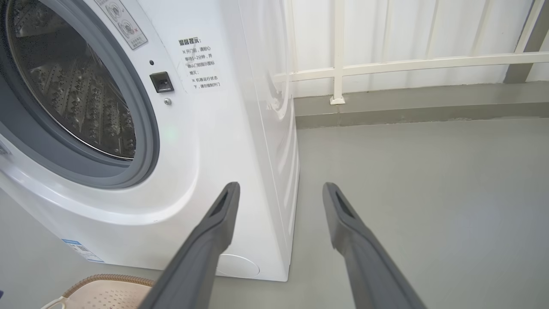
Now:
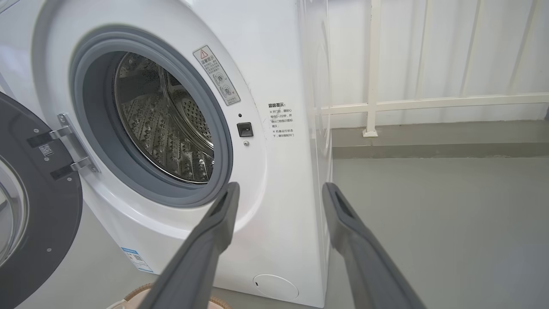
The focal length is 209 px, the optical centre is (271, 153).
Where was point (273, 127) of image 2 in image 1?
[192, 74]
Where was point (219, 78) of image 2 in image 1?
[115, 10]
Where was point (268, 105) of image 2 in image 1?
[179, 43]
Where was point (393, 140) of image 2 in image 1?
[360, 107]
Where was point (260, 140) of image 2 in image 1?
[181, 94]
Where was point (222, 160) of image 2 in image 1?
[144, 127]
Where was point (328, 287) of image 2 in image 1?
[291, 259]
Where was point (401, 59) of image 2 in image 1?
[368, 18]
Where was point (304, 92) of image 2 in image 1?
[224, 21]
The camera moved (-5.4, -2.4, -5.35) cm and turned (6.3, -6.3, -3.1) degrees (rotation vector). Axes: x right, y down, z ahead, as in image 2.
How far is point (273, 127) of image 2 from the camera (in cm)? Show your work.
Same point in image 1: (192, 74)
Lens distortion: small
With the camera's turn undone = (192, 74) rotated by (-6.3, 6.3, 3.1) degrees = (223, 98)
Disparity in x = 223 − 273 = -50 px
Pixels from centre = 223 − 271 = -48 px
Depth = (focal length × move right − pixels from centre × move ahead) / disparity = (209 × (-5.4) − (-48) × (-5.35)) / (-50) = (-1128.6 − 256.8) / (-50) = -1385.4 / (-50) = 27.7 cm
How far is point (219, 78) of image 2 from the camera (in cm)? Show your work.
Same point in image 1: (115, 10)
Lens distortion: too large to triangulate
Depth by eye ≈ 28.1 cm
